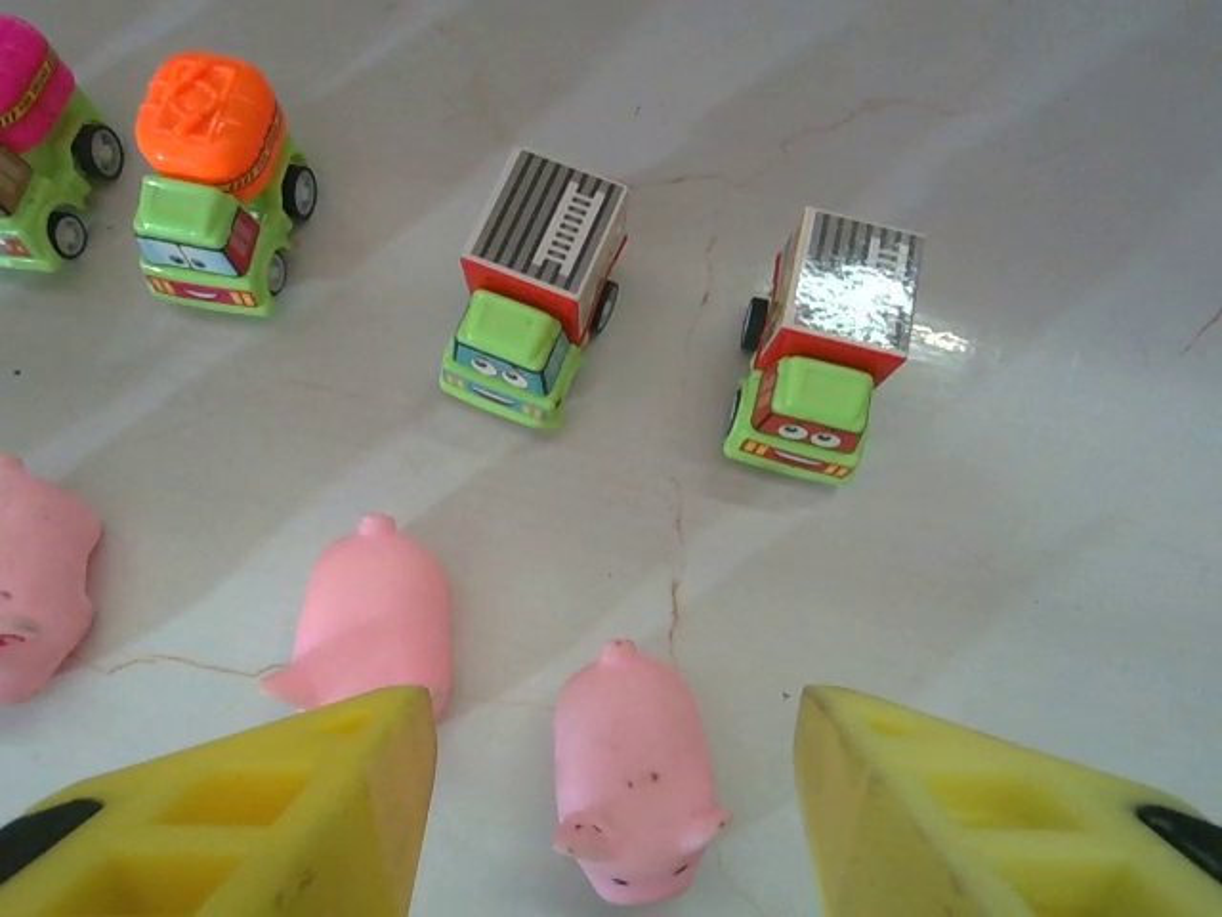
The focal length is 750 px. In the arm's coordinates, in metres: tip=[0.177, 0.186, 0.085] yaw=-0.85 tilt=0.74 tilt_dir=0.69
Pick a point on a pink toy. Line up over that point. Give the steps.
Pink toy: at (638, 810)
Spot straight below the gripper: (607, 706)
Error right in the image ≈ 0.005 m
Error up in the image ≈ -0.018 m
Image right, in the arm's axes = (cos(yaw), sin(yaw)) = (cos(-0.85), sin(-0.85)) = (0.660, -0.751)
Image up, in the arm's axes = (-sin(yaw), cos(yaw)) = (0.751, 0.660)
Move = error right × image right + error up × image up = 0.005 × (0.660, -0.751) + (-0.018) × (0.751, 0.660) = (-0.010, -0.016) m
New position = tip + move = (0.177, 0.186) + (-0.010, -0.016) = (0.167, 0.170) m
Distance to move = √((-0.010)² + (-0.016)²) = 0.019 m
Lined up before moving (within 0.02 m)? 0.019 < 0.02, so yes
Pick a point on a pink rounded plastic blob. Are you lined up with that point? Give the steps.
Pink rounded plastic blob: at (44, 113)
Spot straight below the gripper: (607, 706)
Error right in the image ≈ -0.130 m
Error up in the image ≈ 0.128 m
Image right, in the arm's axes = (cos(yaw), sin(yaw)) = (cos(-0.85), sin(-0.85)) = (0.660, -0.751)
Image up, in the arm's axes = (-sin(yaw), cos(yaw)) = (0.751, 0.660)
Move = error right × image right + error up × image up = -0.130 × (0.660, -0.751) + 0.128 × (0.751, 0.660) = (0.010, 0.182) m
New position = tip + move = (0.177, 0.186) + (0.010, 0.182) = (0.187, 0.368) m
Distance to move = √(0.010² + 0.182²) = 0.182 m
Lined up (within 0.02 m)? 0.182 ≥ 0.02, so no
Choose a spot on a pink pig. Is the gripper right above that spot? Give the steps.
Pink pig: at (48, 526)
Spot straight below the gripper: (607, 706)
Error right in the image ≈ -0.116 m
Error up in the image ≈ 0.034 m
Image right, in the arm's axes = (cos(yaw), sin(yaw)) = (cos(-0.85), sin(-0.85)) = (0.660, -0.751)
Image up, in the arm's axes = (-sin(yaw), cos(yaw)) = (0.751, 0.660)
Move = error right × image right + error up × image up = -0.116 × (0.660, -0.751) + 0.034 × (0.751, 0.660) = (-0.051, 0.110) m
New position = tip + move = (0.177, 0.186) + (-0.051, 0.110) = (0.126, 0.296) m
Distance to move = √((-0.051)² + 0.110²) = 0.121 m
Lined up (within 0.02 m)? 0.121 ≥ 0.02, so no
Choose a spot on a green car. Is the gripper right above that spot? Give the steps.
Green car: at (48, 180)
Spot straight below the gripper: (607, 706)
Error right in the image ≈ -0.133 m
Error up in the image ≈ 0.115 m
Image right, in the arm's axes = (cos(yaw), sin(yaw)) = (cos(-0.85), sin(-0.85)) = (0.660, -0.751)
Image up, in the arm's axes = (-sin(yaw), cos(yaw)) = (0.751, 0.660)
Move = error right × image right + error up × image up = -0.133 × (0.660, -0.751) + 0.115 × (0.751, 0.660) = (-0.001, 0.176) m
New position = tip + move = (0.177, 0.186) + (-0.001, 0.176) = (0.176, 0.362) m
Distance to move = √((-0.001)² + 0.176²) = 0.176 m
Lined up (within 0.02 m)? 0.176 ≥ 0.02, so no
